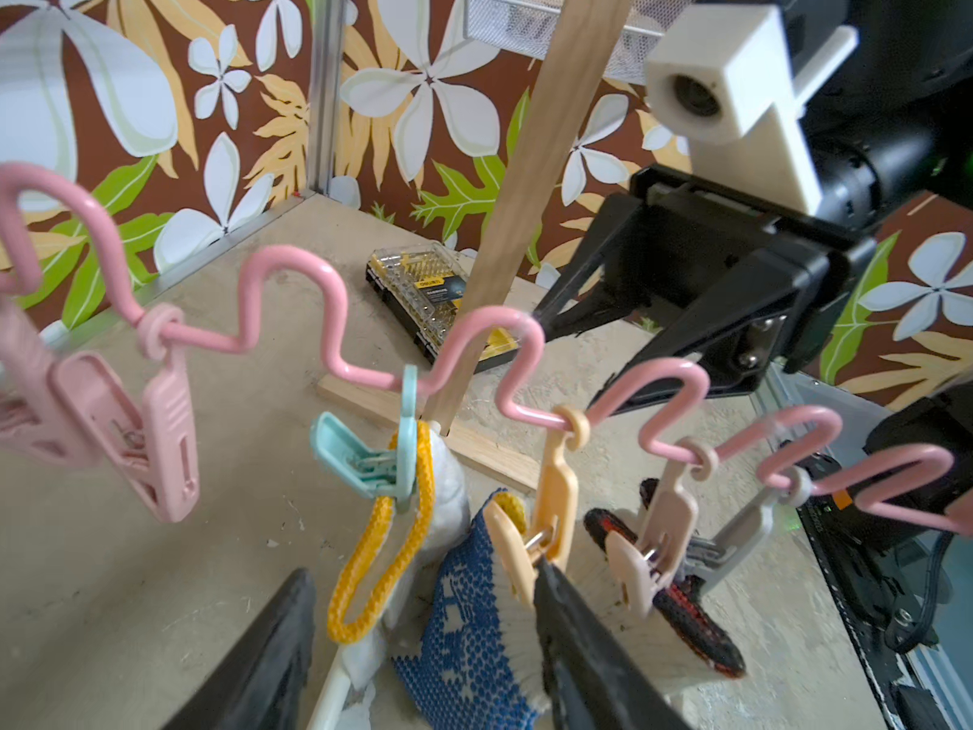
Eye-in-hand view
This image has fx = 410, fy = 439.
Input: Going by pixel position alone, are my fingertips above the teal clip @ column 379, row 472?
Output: no
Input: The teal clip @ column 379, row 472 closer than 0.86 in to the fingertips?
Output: no
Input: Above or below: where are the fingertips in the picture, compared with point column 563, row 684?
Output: above
